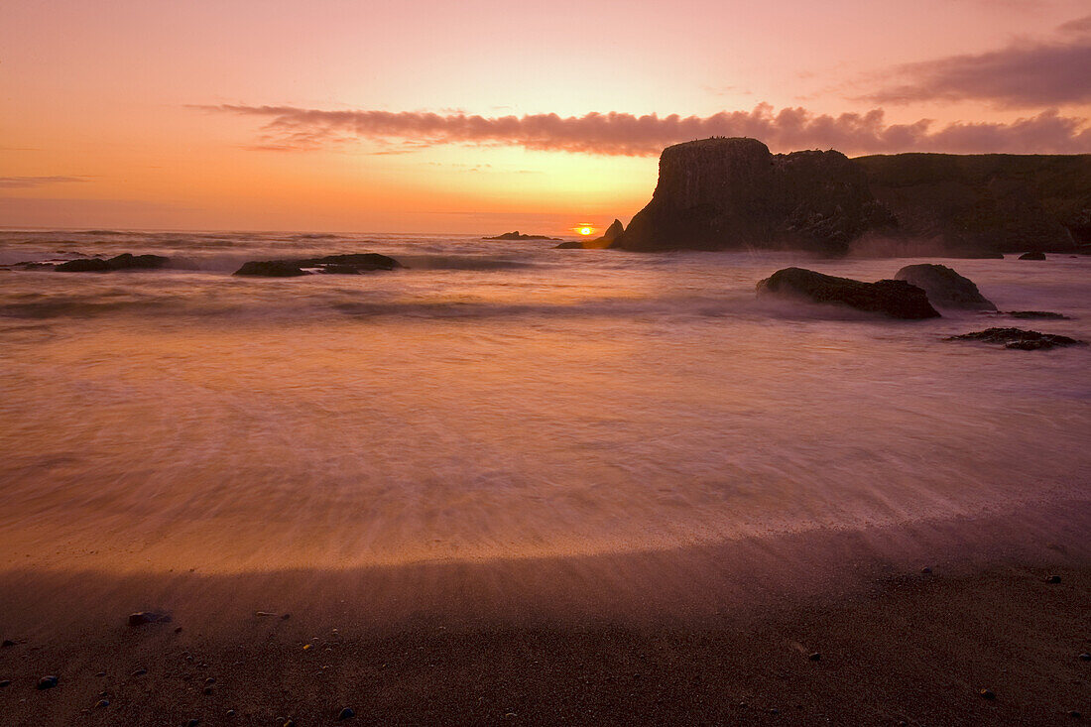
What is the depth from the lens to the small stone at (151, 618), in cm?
219.3
